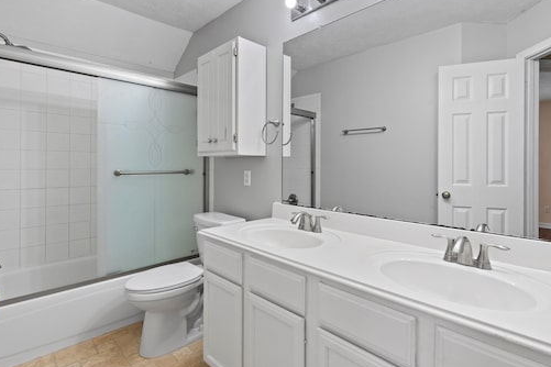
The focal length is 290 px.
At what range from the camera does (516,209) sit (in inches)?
42.5

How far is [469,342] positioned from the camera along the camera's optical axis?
0.72 m

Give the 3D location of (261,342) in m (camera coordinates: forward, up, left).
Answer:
(1.30, -0.67, 0.06)

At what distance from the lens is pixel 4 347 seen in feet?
5.85

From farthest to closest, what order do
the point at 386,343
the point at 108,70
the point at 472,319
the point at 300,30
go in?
the point at 108,70 → the point at 300,30 → the point at 386,343 → the point at 472,319

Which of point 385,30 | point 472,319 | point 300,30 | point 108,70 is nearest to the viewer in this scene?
point 472,319

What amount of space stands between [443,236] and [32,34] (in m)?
3.27

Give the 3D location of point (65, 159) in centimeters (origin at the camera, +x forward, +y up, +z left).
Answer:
(251, 21, 173)

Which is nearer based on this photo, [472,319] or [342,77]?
[472,319]

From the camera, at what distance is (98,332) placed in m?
2.13

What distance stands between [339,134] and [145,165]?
5.31 feet

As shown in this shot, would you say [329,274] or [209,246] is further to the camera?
[209,246]

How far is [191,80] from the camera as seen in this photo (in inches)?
119

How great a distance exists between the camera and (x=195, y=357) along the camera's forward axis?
1.88 m

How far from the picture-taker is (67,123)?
8.11 feet

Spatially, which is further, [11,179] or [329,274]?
[11,179]

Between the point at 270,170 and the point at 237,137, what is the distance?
13.4 inches

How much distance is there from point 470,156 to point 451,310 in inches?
27.4

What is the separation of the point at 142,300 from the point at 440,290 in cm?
157

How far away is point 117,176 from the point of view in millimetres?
2304

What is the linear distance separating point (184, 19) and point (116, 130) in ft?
3.83

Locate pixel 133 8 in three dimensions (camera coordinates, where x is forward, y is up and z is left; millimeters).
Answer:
(2456, 1488, 1193)

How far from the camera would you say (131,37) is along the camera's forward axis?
2749 mm
